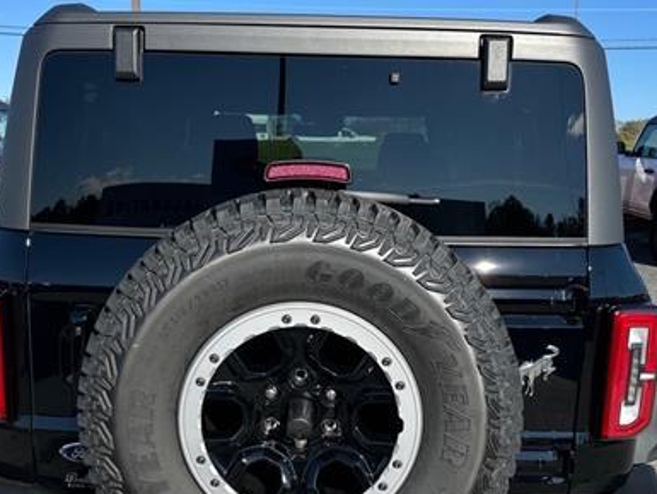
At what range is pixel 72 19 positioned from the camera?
6.97ft

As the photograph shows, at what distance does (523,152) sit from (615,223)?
311 mm

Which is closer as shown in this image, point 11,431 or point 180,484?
point 180,484

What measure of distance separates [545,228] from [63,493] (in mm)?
1468

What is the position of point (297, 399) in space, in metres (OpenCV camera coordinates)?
(-0.07, 0.35, 1.78)

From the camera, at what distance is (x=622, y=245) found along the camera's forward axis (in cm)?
214

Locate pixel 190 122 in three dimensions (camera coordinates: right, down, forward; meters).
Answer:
(-0.38, -0.34, 2.13)

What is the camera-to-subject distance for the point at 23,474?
2070mm

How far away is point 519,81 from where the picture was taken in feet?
7.09

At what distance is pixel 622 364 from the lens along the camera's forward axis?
2008 millimetres

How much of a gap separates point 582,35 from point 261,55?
2.87ft

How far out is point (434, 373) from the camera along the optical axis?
1682 mm

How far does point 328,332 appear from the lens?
176 cm

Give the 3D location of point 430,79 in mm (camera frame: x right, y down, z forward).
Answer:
(278, -453, 2164)

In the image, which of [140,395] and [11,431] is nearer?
[140,395]

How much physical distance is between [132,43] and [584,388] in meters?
1.50

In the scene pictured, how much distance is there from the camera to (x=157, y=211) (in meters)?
2.09

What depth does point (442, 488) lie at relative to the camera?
1.70 metres

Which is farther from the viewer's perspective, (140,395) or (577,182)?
(577,182)

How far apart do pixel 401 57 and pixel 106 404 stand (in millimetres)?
1185

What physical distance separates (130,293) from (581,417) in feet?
3.99
